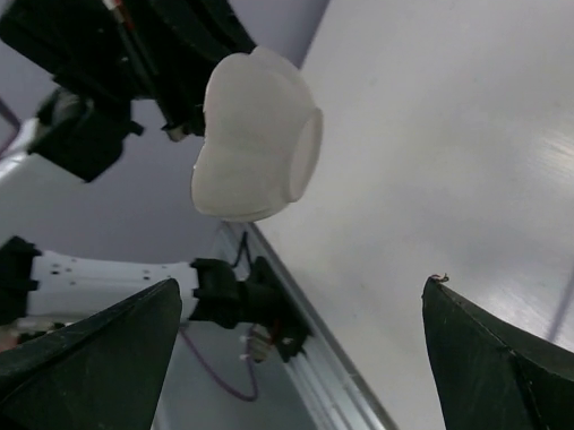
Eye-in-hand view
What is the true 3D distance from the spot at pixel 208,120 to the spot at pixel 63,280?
Roughly 41.8 centimetres.
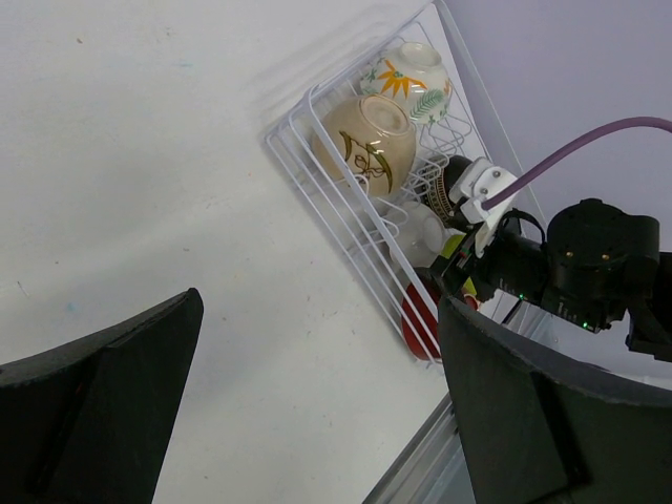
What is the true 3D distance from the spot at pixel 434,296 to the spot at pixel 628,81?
Roughly 47.9 centimetres.
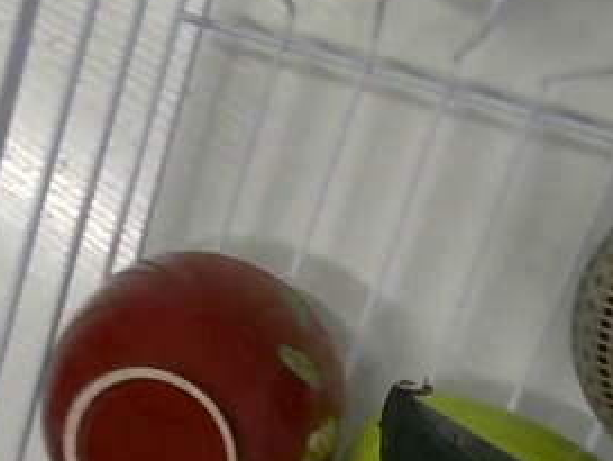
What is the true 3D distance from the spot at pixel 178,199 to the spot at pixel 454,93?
Roughly 11.4 centimetres.
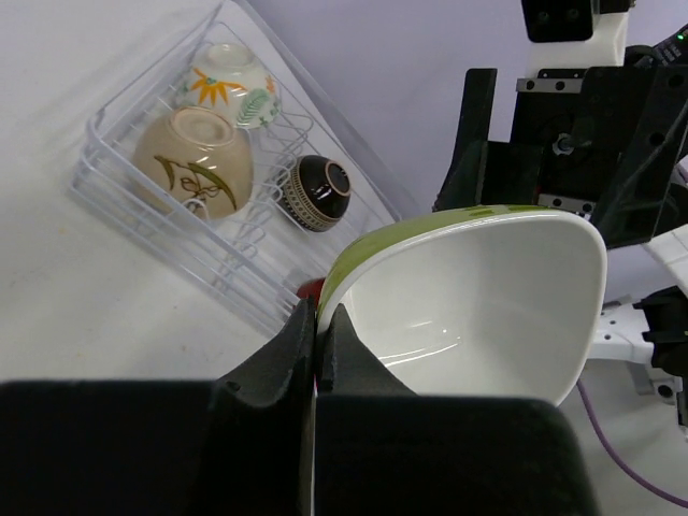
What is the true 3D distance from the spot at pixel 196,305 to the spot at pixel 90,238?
Roughly 11.8 centimetres.
